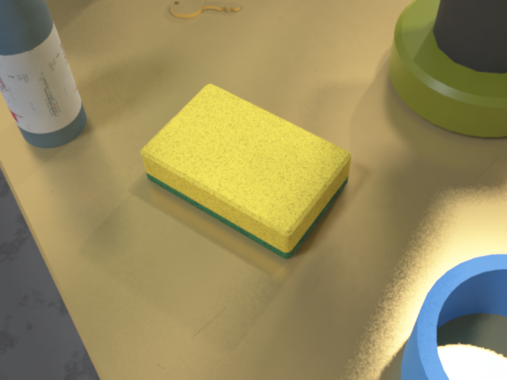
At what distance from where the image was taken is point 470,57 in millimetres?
400

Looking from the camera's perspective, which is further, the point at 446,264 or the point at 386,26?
the point at 386,26

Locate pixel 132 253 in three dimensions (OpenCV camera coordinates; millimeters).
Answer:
(-69, 36, 378)

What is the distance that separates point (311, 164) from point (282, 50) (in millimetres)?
129

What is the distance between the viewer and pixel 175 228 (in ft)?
1.27

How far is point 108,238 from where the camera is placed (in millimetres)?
385

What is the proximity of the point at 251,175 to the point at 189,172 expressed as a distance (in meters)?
0.04

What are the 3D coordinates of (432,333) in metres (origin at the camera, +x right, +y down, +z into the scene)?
(0.080, 0.064, 0.294)

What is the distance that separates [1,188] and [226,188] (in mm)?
1096

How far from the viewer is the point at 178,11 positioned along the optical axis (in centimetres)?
49.6

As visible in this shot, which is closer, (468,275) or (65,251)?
(468,275)

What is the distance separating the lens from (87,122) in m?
0.44

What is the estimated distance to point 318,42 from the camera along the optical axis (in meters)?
0.48

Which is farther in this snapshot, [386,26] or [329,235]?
[386,26]

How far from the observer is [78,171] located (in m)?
0.41

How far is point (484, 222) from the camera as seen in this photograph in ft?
1.26

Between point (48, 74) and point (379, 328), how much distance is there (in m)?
0.23
